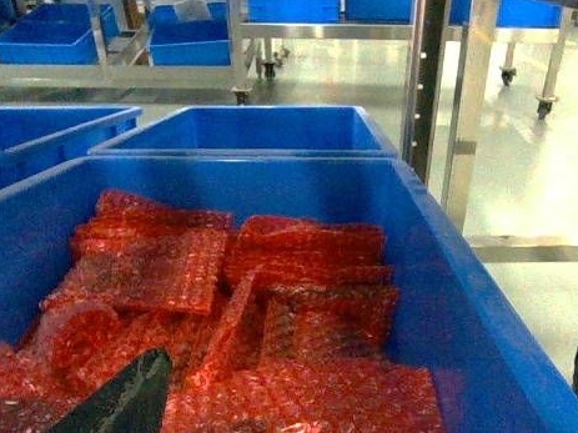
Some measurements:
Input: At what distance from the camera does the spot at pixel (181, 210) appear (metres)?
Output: around 0.508 m
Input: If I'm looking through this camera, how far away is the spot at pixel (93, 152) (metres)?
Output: around 0.552 m
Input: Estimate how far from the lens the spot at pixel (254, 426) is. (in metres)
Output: around 0.249 m
